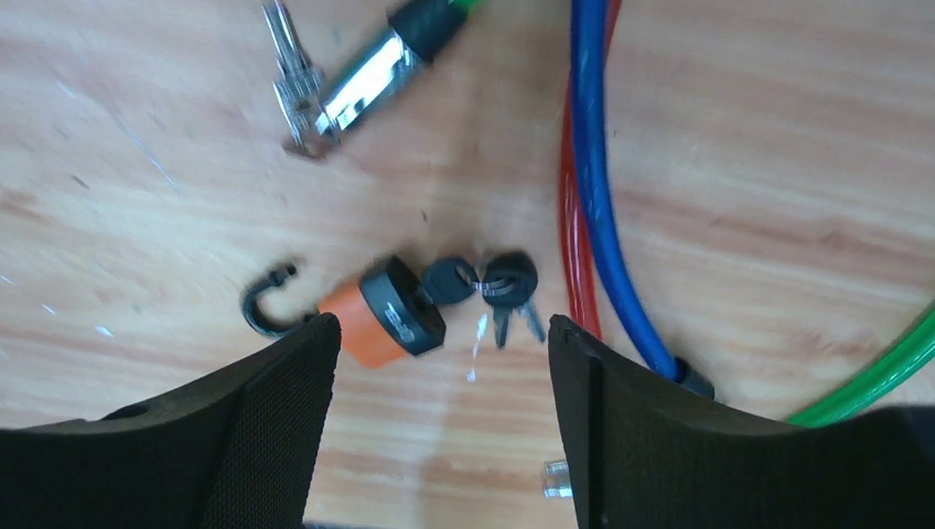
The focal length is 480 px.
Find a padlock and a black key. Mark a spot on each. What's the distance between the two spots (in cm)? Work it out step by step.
Padlock: at (390, 320), depth ≈ 20.5 cm
Black key: at (449, 276), depth ≈ 20.3 cm
Offset across the image ≈ 3.2 cm
Depth offset = 20.5 − 20.3 = 0.2 cm
Straight-line distance = √(offset across the image² + depth offset²) = √(3.2² + 0.2²) = 3.2 cm
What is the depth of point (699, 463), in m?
0.05
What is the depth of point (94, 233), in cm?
21.3
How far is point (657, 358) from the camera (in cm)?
21.8
